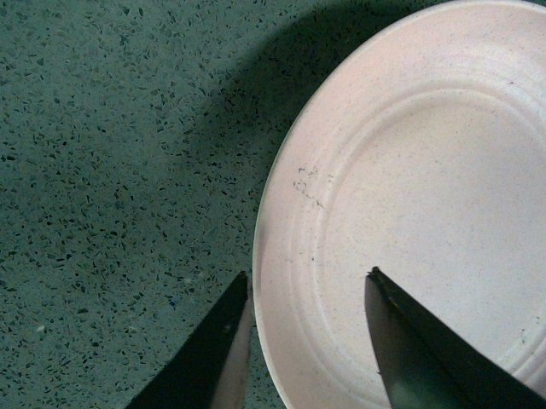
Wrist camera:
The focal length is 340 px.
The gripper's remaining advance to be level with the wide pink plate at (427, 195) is 2.9 inches.
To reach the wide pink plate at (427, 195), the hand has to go right.
